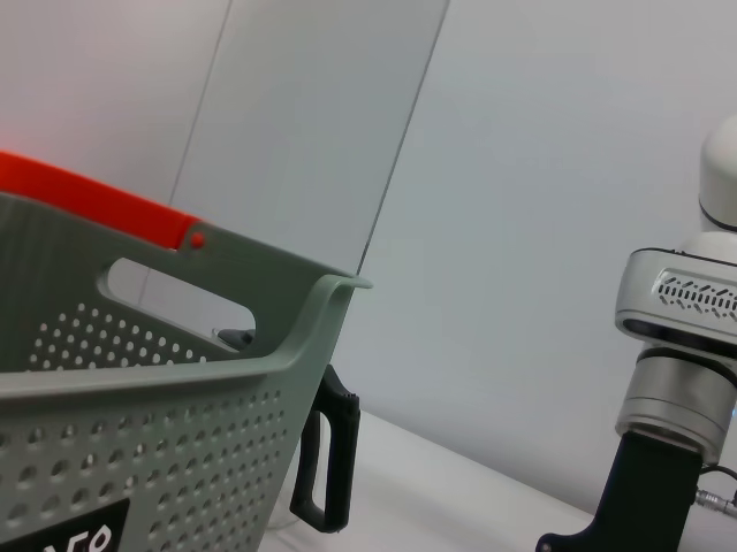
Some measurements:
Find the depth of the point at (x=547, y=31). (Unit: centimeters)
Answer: 82.7 cm.
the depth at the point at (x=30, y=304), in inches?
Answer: 16.8 in.
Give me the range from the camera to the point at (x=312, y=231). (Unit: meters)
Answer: 0.788 m.
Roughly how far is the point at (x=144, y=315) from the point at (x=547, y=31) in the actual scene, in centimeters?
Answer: 62.3 cm.
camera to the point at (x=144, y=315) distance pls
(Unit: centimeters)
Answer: 41.1 cm.
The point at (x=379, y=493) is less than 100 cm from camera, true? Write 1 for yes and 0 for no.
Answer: 1
